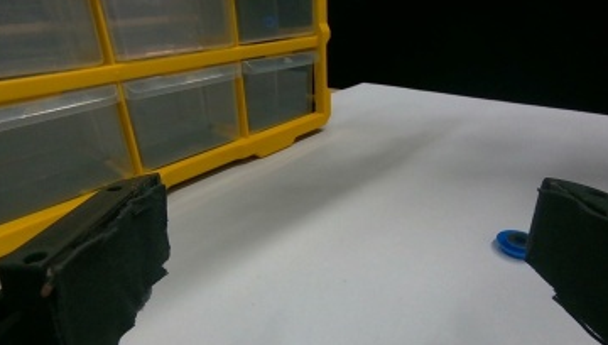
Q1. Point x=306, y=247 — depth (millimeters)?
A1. roughly 264 millimeters

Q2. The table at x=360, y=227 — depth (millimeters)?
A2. roughly 284 millimeters

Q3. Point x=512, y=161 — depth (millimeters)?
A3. roughly 380 millimeters

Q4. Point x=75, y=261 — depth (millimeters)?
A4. roughly 62 millimeters

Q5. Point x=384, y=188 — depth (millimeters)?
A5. roughly 340 millimeters

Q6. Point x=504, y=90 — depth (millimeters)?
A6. roughly 610 millimeters

